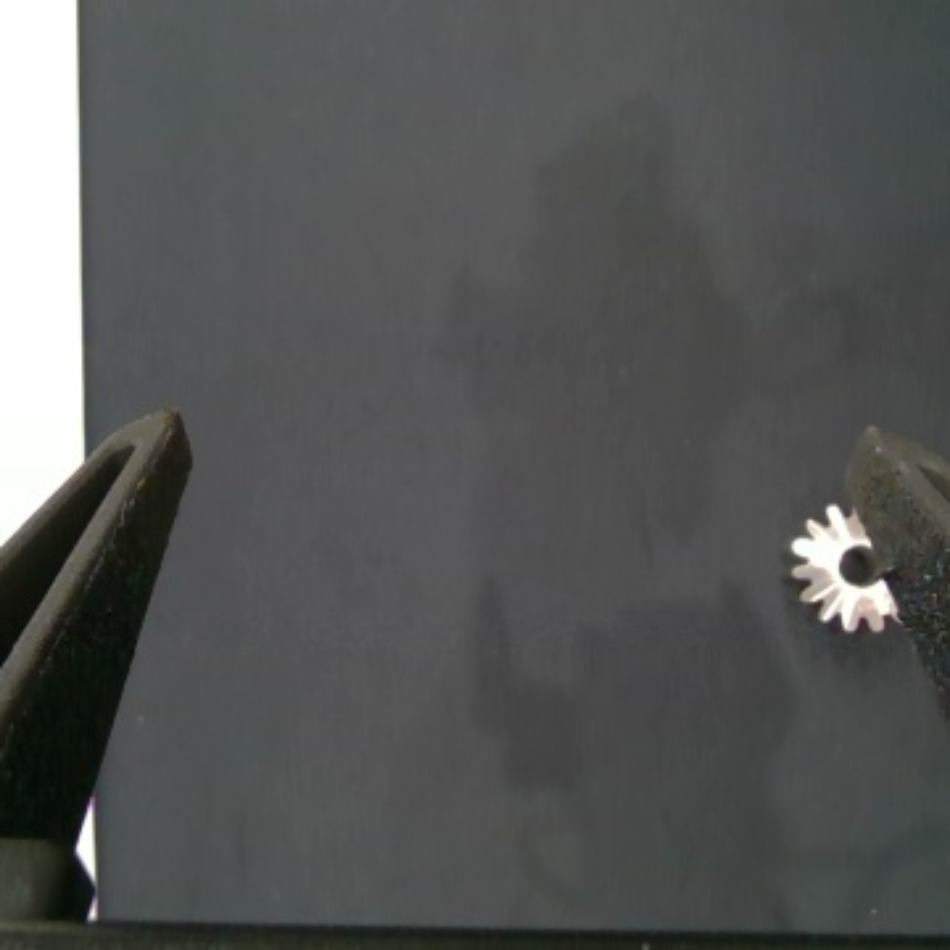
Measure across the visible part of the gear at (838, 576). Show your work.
True span ≈ 4.2 cm
Edge pixels: (816, 523), (857, 623)
Span in the image = √((857 − 816)² + (623 − 523)²) = 108 px
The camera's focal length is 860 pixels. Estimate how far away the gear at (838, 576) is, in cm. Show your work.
Depth = focal length × true span ÷ span in the image = 860 × 4.2 ÷ 108 = 33.4 cm
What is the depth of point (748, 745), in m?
0.35
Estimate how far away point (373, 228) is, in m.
0.42
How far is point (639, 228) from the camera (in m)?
0.39
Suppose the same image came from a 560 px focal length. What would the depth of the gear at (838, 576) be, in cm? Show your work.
Depth = focal length × true span ÷ span in the image = 560 × 4.2 ÷ 108 = 21.8 cm
